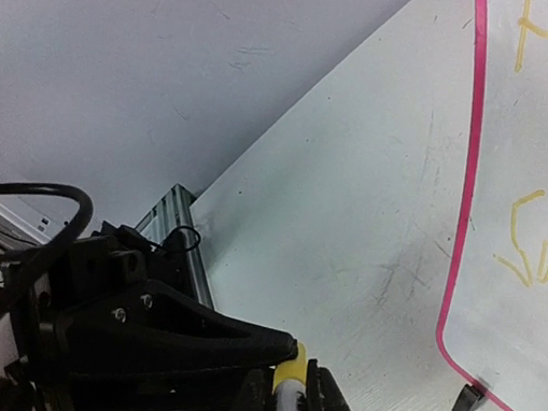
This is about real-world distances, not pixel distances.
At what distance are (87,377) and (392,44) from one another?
55.8 centimetres

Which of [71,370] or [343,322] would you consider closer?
[71,370]

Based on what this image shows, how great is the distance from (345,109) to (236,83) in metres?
0.185

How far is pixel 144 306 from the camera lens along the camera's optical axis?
14.6 centimetres

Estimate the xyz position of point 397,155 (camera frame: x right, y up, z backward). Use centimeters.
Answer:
(13.9, 5.6, -40.0)

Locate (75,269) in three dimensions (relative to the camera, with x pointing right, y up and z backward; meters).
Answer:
(-0.082, -0.027, -0.138)

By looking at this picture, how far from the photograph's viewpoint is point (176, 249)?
1.783ft

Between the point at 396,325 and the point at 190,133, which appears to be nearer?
the point at 396,325

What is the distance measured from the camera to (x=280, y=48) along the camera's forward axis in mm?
558

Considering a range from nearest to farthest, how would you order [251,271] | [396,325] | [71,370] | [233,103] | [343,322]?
1. [71,370]
2. [396,325]
3. [343,322]
4. [251,271]
5. [233,103]

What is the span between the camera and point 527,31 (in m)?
0.112

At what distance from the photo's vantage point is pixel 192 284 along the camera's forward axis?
49.9cm

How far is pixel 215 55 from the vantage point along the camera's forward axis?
53.6 centimetres

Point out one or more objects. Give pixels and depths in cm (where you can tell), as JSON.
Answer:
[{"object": "cap", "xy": [289, 372]}, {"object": "whiteboard", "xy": [532, 359], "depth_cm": 16.1}]

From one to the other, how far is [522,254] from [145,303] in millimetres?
177

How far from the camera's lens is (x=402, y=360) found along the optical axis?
284mm

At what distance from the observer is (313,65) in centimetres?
59.0

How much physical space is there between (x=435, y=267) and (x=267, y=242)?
22.3 cm
